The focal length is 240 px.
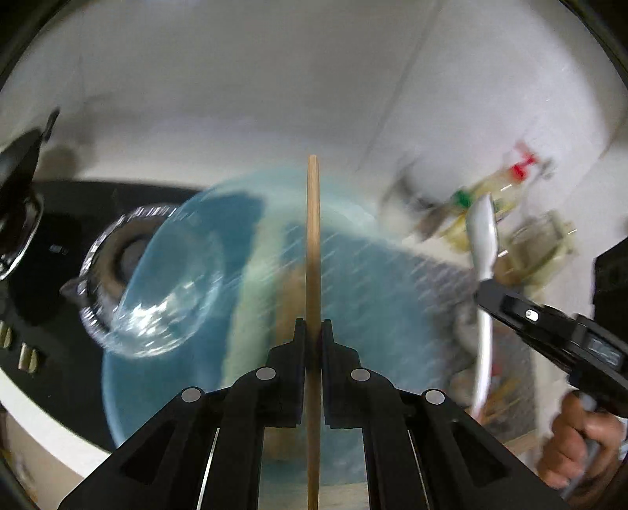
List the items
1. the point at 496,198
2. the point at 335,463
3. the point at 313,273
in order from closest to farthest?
the point at 313,273 → the point at 335,463 → the point at 496,198

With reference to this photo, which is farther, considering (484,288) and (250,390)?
(484,288)

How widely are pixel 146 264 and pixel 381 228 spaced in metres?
0.38

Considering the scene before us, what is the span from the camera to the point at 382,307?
1.094 ft

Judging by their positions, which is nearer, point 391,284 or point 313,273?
point 313,273

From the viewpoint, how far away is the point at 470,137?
1.066ft

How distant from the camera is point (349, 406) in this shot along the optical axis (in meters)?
0.07

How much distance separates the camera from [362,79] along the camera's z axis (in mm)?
277

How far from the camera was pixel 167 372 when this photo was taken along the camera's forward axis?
20.7cm

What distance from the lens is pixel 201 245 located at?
29.3 centimetres

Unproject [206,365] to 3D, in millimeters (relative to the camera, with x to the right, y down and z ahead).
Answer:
(-115, 107, 227)

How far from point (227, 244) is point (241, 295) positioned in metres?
0.08

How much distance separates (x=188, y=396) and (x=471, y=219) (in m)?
0.20

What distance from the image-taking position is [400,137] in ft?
1.16

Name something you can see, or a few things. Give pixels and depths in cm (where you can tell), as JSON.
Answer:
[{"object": "long wooden chopstick", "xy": [312, 243], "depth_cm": 13.7}, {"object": "spoon", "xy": [483, 250], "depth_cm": 14.6}, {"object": "clear glass bowl", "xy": [156, 281]}, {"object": "blue glass bowl", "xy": [366, 281]}]

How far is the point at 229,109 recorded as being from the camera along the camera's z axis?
32.2 centimetres

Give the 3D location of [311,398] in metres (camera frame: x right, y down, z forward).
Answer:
(-0.001, 0.070, 0.115)

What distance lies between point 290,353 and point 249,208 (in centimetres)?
29.9
